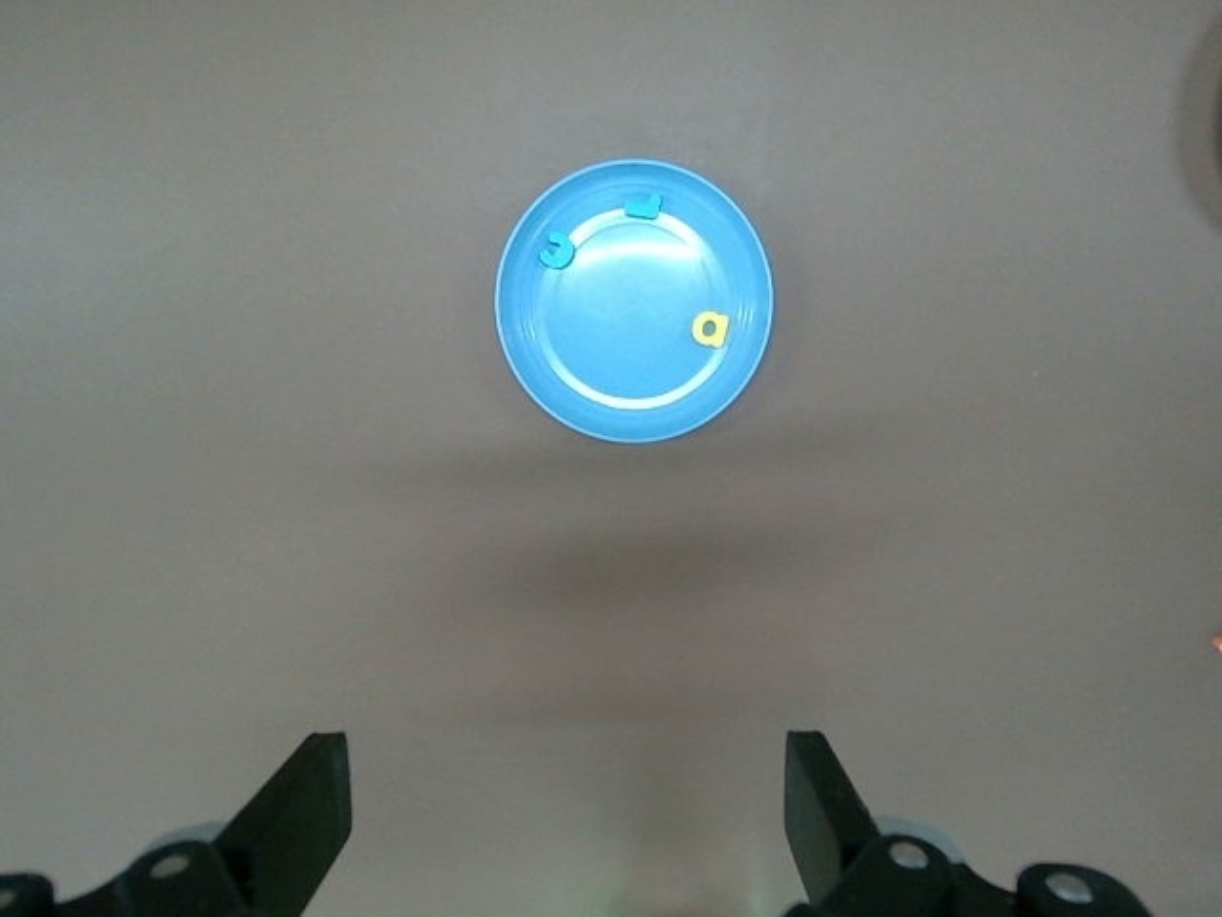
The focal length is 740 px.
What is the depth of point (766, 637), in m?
0.606
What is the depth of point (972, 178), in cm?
52.1
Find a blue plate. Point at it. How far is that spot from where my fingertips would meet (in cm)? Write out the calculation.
Where the fingertips would meet: at (570, 746), depth ~ 16.4 cm
Blue plate: at (634, 281), depth ~ 54.3 cm
Ahead = object depth - fingertip depth = 54.3 - 16.4 = 37.9 cm
Right of the fingertips ~ 2.3 cm
Down from the fingertips ~ -19.8 cm
Total distance = sqrt(ahead**2 + right**2 + down**2) = sqrt(37.9**2 + 2.3**2 + (-19.8)**2) = 42.8 cm
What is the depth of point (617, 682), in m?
0.620
